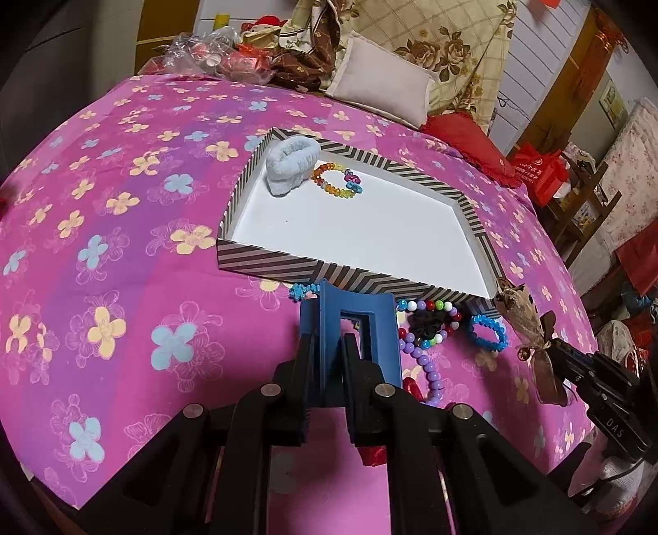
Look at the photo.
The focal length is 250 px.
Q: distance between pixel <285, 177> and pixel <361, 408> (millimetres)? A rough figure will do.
237 millimeters
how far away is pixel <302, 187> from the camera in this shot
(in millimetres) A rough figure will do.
294 millimeters
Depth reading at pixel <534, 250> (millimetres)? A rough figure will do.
475 millimeters
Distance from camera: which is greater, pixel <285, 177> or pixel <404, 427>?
Pixel <285, 177>
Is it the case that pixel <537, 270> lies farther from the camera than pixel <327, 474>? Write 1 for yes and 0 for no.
1
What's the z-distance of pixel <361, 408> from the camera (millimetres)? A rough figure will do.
74 millimeters
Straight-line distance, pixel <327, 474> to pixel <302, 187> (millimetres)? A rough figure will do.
293 millimeters
